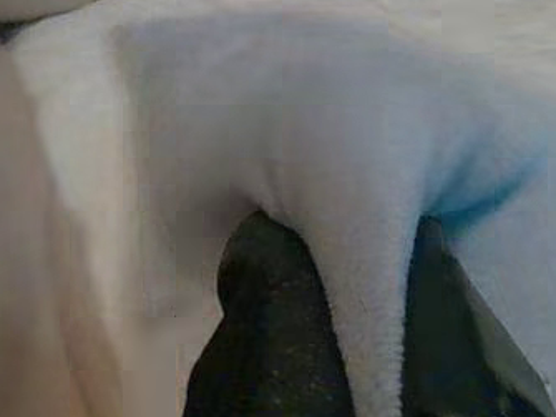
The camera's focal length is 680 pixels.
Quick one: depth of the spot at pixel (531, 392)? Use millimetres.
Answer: 63
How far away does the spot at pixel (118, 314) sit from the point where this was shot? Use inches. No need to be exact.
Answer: 17
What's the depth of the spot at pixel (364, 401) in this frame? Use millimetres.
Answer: 61
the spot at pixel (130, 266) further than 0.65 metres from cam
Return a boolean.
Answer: false
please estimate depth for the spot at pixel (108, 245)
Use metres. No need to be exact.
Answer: 0.49
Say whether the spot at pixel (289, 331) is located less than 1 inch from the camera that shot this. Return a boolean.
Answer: false
